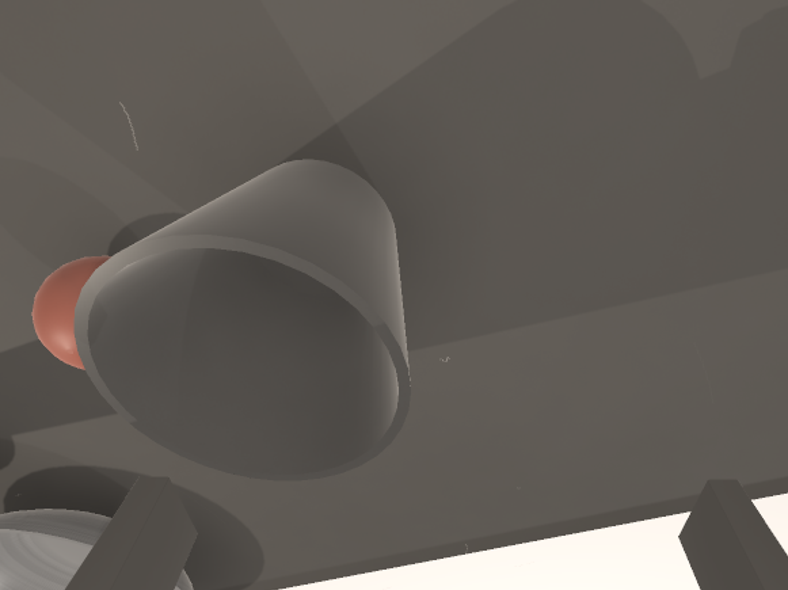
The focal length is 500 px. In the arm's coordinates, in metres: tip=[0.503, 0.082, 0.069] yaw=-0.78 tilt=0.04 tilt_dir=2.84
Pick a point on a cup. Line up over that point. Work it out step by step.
Cup: pixel (258, 328)
Where the gripper would land: (448, 261)
Gap right in the picture ≈ -0.067 m
Gap up in the picture ≈ -0.012 m
Picture right, in the arm's axes = (cos(yaw), sin(yaw)) = (cos(-0.78), sin(-0.78)) = (0.711, -0.703)
Picture up, in the arm's axes = (-sin(yaw), cos(yaw)) = (0.703, 0.711)
Move = gap right * picture right + gap up * picture up = -0.067 * (0.711, -0.703) + (-0.012) * (0.703, 0.711) = (-0.056, 0.039) m
New position = tip + move = (0.503, 0.082) + (-0.056, 0.039) = (0.447, 0.121) m
Distance to move = sqrt((-0.056)^2 + 0.039^2) = 0.068 m
Lined up to begin with (within 0.02 m)? 0.068 >= 0.02, so no
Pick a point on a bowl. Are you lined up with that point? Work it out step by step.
Bowl: pixel (56, 563)
Where the gripper would land: (448, 261)
Gap right in the picture ≈ -0.267 m
Gap up in the picture ≈ -0.243 m
Picture right, in the arm's axes = (cos(yaw), sin(yaw)) = (cos(-0.78), sin(-0.78)) = (0.711, -0.703)
Picture up, in the arm's axes = (-sin(yaw), cos(yaw)) = (0.703, 0.711)
Move = gap right * picture right + gap up * picture up = -0.267 * (0.711, -0.703) + (-0.243) * (0.703, 0.711) = (-0.361, 0.015) m
New position = tip + move = (0.503, 0.082) + (-0.361, 0.015) = (0.142, 0.097) m
Distance to move = sqrt((-0.361)^2 + 0.015^2) = 0.361 m
Lined up (within 0.02 m)? 0.361 >= 0.02, so no
